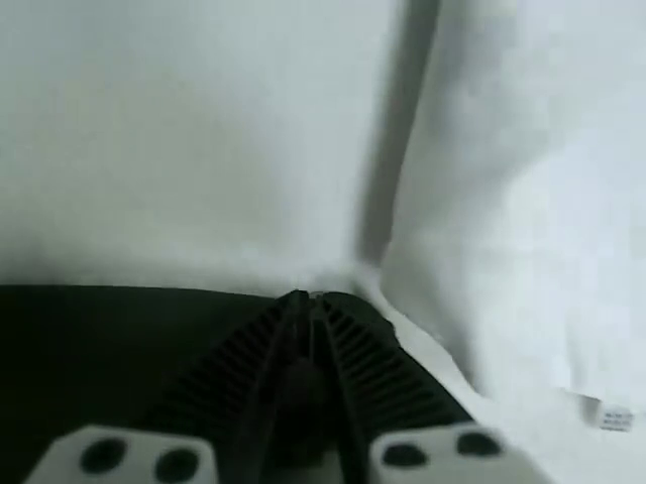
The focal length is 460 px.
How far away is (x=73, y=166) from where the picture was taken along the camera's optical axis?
0.150 meters

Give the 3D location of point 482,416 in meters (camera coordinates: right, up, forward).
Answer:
(0.059, -0.065, 0.165)

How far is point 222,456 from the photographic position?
0.075m

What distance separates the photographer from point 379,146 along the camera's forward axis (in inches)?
5.70

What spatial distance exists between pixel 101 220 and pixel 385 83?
102 mm

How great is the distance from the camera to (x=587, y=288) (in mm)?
143

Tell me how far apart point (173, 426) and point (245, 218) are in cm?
8.1

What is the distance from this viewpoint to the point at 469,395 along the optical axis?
16.4 cm

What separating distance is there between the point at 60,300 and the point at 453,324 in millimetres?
123

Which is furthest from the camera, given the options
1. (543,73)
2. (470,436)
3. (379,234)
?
(379,234)

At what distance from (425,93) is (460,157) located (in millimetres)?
23

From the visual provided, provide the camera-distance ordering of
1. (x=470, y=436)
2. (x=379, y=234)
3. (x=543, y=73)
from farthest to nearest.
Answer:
(x=379, y=234), (x=543, y=73), (x=470, y=436)

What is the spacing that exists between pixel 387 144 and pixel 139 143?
7.9 centimetres

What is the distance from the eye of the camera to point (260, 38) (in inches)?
5.46

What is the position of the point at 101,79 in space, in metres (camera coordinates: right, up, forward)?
(-0.067, 0.049, 0.143)

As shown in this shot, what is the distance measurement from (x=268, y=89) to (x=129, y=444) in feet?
0.345

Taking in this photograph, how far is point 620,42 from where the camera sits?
121mm

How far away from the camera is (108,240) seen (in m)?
0.155

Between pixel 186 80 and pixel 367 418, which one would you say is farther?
pixel 186 80

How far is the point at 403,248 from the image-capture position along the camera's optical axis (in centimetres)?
13.1

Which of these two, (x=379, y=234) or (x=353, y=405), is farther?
(x=379, y=234)

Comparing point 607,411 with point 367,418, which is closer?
point 367,418

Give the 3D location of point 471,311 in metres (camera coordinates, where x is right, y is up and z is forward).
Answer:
(0.042, -0.020, 0.124)
